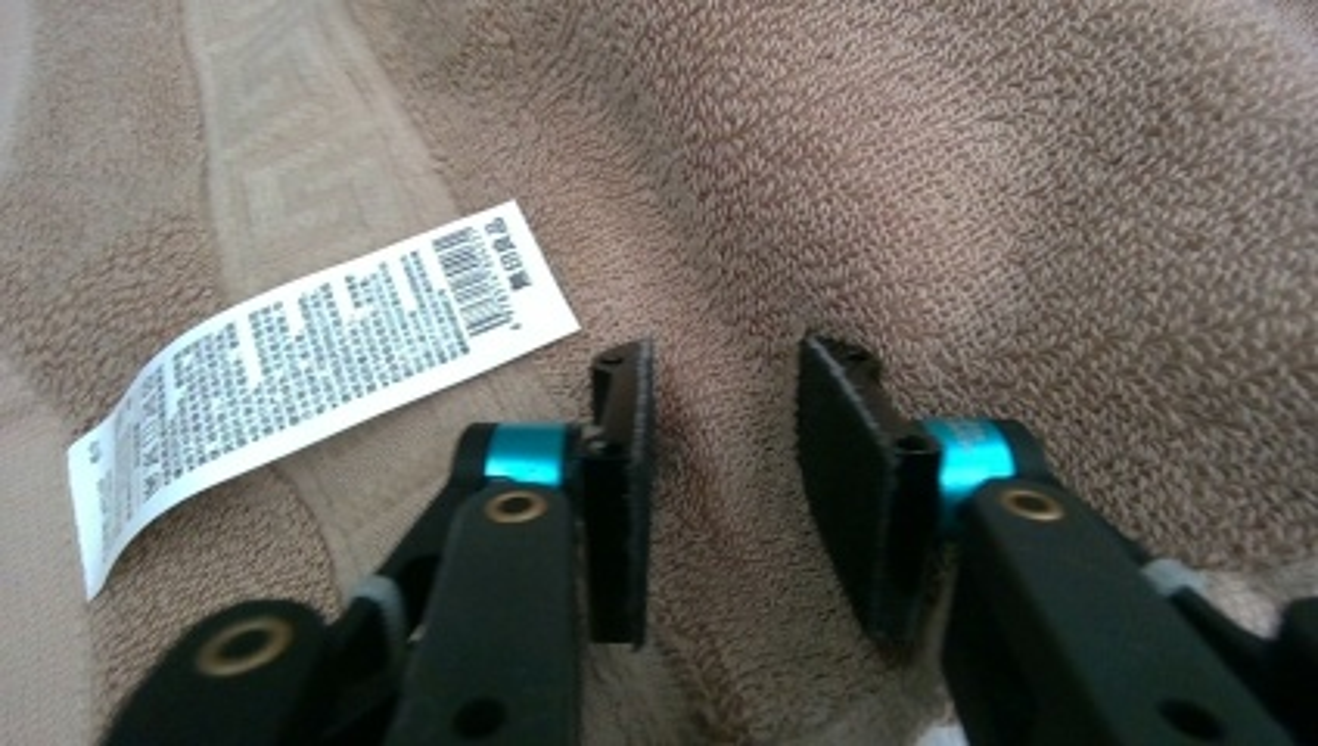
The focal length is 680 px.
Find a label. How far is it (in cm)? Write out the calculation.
Position in the image: (399, 321)
Edges: (75, 499), (537, 244)
Size in pixels = sqrt((537 - 75)^2 + (499 - 244)^2) = 528 px
Actual size: about 10.1 cm
Depth = focal length * actual size / size in pixels = 680 * 10.1 / 528 = 13.0 cm
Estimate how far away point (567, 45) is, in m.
0.151
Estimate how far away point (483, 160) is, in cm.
15.2
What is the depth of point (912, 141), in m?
0.120
